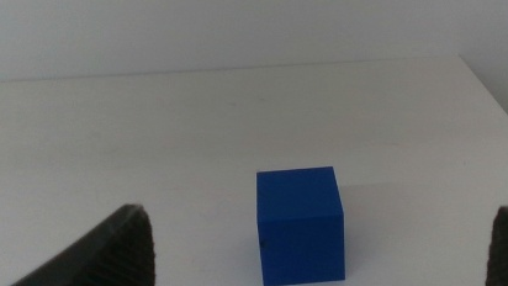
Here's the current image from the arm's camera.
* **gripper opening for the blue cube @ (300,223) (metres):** 0.05
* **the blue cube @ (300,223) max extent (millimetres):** 69
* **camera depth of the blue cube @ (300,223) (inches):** 12
